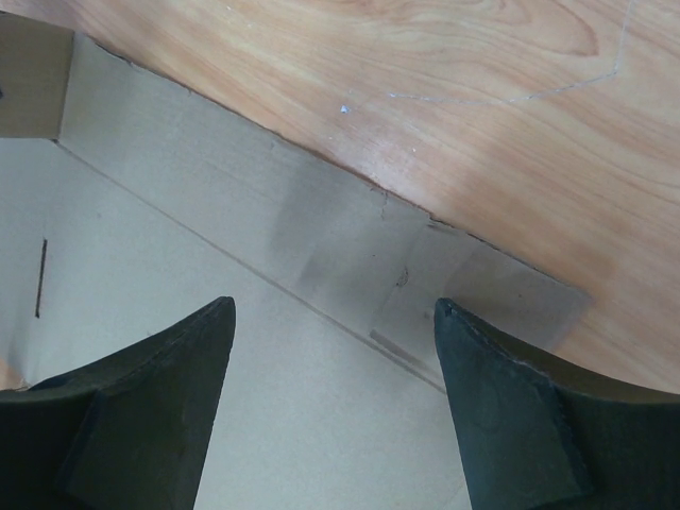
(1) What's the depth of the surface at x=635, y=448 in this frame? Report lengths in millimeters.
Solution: approximately 52 mm
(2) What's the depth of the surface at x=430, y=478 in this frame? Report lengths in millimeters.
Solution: approximately 173 mm
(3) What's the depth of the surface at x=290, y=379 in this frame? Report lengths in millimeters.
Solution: approximately 193 mm
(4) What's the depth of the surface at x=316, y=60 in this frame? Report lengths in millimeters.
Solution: approximately 155 mm
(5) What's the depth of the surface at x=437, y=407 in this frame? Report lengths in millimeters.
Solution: approximately 165 mm
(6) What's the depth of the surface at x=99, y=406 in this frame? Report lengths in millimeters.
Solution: approximately 66 mm
